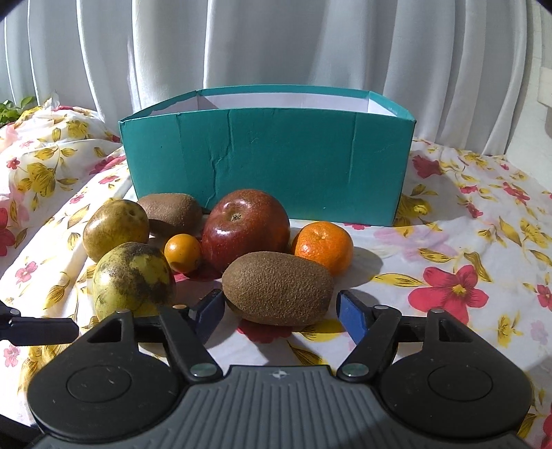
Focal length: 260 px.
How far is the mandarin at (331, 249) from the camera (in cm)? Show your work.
Actual size ≈ 4.4 cm
Edge pixels: (299, 231), (351, 260)
Size in the image = √((351 - 299)² + (260 - 231)²) = 60 px
Distance = focal length · actual size / size in the image = 260 · 4.4 / 60 = 19.1 cm
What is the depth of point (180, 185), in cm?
24.4
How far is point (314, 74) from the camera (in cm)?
42.1
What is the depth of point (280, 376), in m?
0.054
